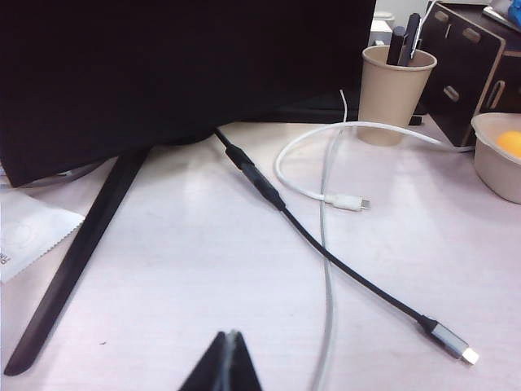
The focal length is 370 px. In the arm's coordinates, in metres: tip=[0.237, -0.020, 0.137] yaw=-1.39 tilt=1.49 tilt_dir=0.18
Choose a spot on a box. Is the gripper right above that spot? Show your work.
Box: pixel (462, 69)
Where the gripper would land: below the picture
Offset right in the picture ≈ 0.225 m
Offset up in the picture ≈ 0.369 m
Picture right, in the arm's axes = (cos(yaw), sin(yaw)) = (cos(-1.39), sin(-1.39)) = (0.180, -0.984)
Picture up, in the arm's axes = (-sin(yaw), cos(yaw)) = (0.984, 0.180)
Move = offset right * picture right + offset up * picture up = 0.225 * (0.180, -0.984) + 0.369 * (0.984, 0.180) = (0.404, -0.155) m
New position = tip + move = (0.237, -0.020) + (0.404, -0.155) = (0.641, -0.175) m
Length of the move = sqrt(0.404^2 + (-0.155)^2) = 0.433 m
Lined up (within 0.02 m)? 0.433 >= 0.02, so no
